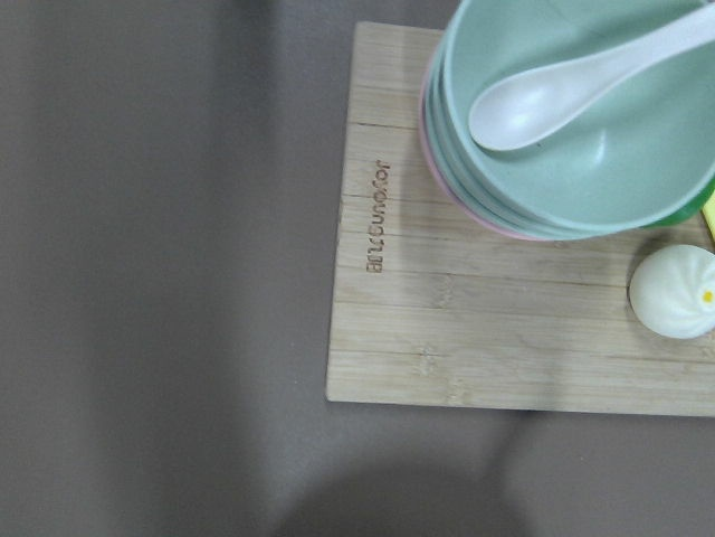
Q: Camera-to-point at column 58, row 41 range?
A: about 31.6 cm
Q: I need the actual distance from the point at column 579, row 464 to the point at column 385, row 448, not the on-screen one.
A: about 13.8 cm
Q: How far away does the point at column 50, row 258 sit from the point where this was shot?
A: about 32.2 cm
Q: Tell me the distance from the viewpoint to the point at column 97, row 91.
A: about 31.9 cm
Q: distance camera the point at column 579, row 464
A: about 36.1 cm
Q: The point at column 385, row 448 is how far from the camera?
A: about 34.8 cm
